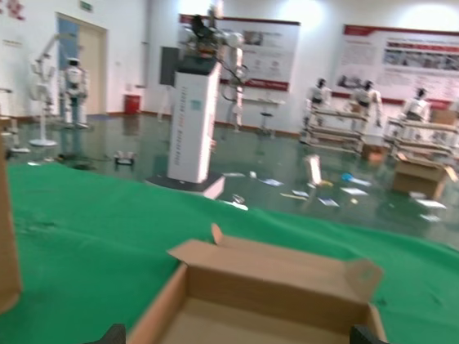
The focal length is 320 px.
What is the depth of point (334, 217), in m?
2.999
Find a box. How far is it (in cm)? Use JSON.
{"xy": [268, 328], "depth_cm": 40.8}
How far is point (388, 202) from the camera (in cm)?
362.4
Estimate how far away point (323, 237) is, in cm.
69.0
